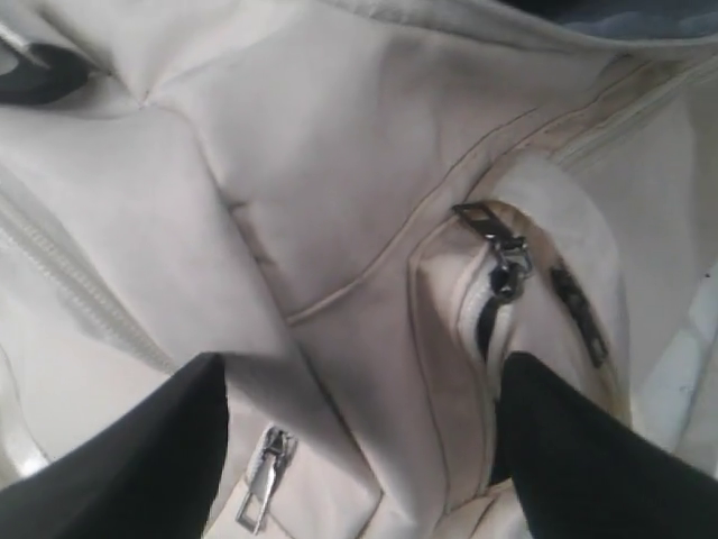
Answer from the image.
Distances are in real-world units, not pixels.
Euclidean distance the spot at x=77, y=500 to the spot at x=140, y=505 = 1.1 centimeters.
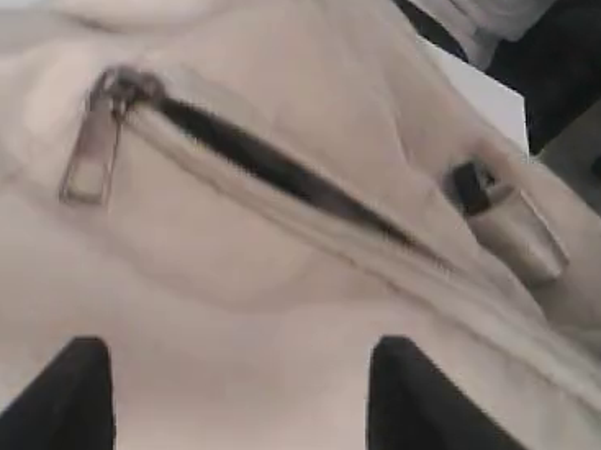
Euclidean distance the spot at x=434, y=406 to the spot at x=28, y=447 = 4.9 centimeters.
